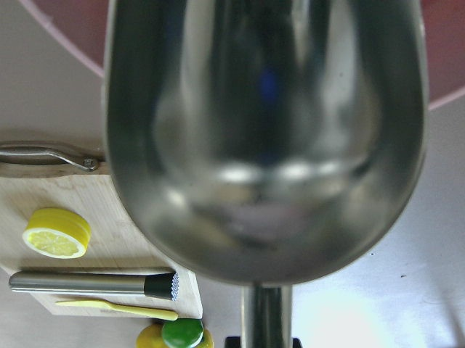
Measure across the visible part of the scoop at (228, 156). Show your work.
Actual span: about 14.0 cm
Edge pixels: (108, 156), (423, 156)
Apparent span = 423 - 108 = 315 px
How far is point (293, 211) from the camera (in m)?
0.130
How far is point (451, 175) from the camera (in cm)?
29.3
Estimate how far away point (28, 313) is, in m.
0.579
